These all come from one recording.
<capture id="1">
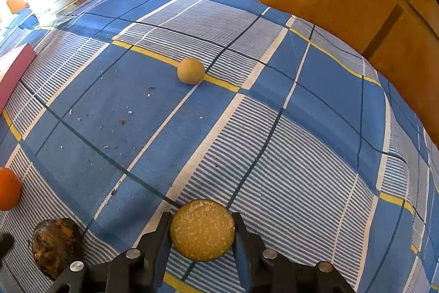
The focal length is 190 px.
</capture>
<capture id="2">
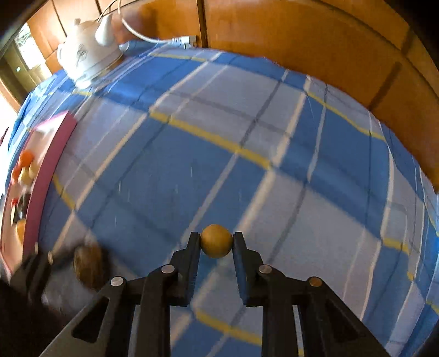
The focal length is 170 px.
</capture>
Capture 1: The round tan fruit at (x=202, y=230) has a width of 3.5 centimetres.
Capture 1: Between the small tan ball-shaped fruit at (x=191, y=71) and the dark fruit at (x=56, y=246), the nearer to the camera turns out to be the dark fruit.
